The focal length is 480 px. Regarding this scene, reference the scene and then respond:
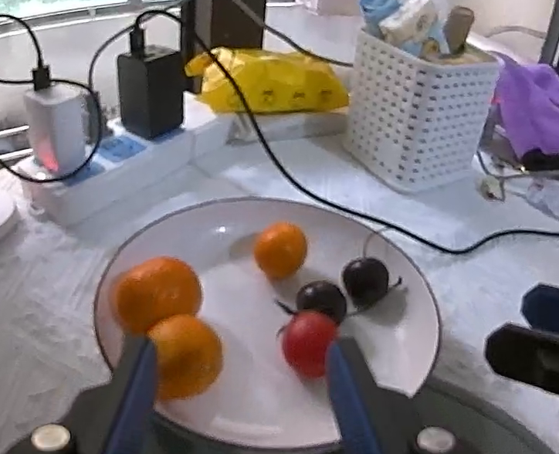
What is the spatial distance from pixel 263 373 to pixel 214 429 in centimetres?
4.6

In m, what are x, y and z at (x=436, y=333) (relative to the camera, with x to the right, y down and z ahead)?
(0.079, 0.052, 0.223)

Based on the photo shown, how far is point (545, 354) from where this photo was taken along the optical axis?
0.131m

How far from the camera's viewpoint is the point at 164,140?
360 millimetres

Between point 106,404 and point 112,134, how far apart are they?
0.314 meters

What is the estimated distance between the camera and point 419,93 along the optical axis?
12.89 inches

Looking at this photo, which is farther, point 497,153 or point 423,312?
point 497,153

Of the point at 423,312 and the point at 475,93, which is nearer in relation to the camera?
the point at 423,312

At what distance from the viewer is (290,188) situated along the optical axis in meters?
0.367

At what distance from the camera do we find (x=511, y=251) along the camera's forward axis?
13.22 inches

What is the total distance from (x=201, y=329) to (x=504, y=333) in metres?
0.124

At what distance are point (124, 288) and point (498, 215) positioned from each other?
0.998ft

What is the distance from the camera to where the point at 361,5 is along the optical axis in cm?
34.3

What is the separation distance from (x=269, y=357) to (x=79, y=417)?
15.9cm

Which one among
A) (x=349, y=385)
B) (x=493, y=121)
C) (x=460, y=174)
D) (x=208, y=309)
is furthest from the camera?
(x=493, y=121)

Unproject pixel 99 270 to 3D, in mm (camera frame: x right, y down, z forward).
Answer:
(-111, 27, 278)

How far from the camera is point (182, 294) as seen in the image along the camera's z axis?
21.9 cm

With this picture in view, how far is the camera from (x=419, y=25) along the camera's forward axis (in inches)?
12.62

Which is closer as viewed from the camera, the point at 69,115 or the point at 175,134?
the point at 69,115

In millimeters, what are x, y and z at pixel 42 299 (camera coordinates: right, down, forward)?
(-138, 42, 252)

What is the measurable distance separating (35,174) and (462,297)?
12.11 inches

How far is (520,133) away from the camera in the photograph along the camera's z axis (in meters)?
0.422

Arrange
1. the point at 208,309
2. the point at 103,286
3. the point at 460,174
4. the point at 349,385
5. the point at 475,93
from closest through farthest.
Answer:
1. the point at 349,385
2. the point at 103,286
3. the point at 208,309
4. the point at 475,93
5. the point at 460,174
